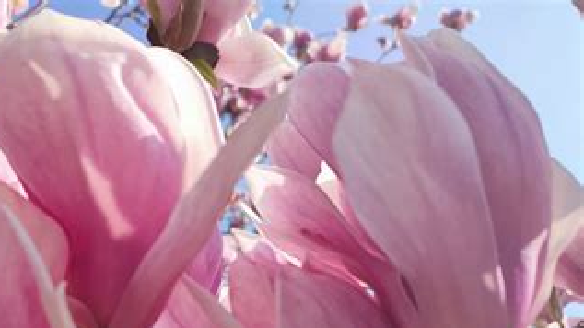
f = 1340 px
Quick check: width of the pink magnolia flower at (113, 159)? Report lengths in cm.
6.8 centimetres
